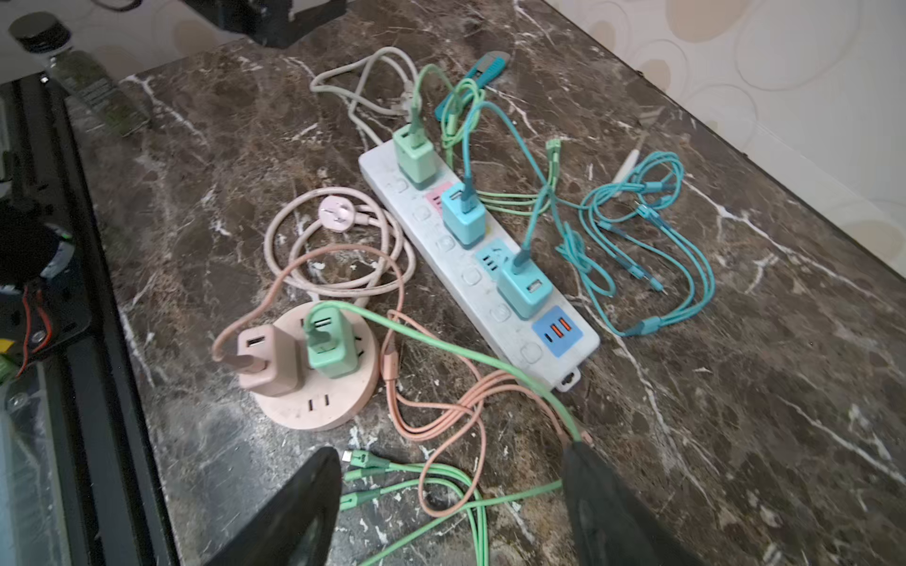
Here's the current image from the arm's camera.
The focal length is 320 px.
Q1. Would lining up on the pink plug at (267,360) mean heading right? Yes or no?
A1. No

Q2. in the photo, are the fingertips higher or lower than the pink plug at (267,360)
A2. Lower

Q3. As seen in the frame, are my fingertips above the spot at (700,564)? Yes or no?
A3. Yes

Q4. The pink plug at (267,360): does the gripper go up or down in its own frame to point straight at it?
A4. Down

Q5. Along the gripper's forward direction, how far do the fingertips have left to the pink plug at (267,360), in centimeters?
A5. 11.2 centimeters

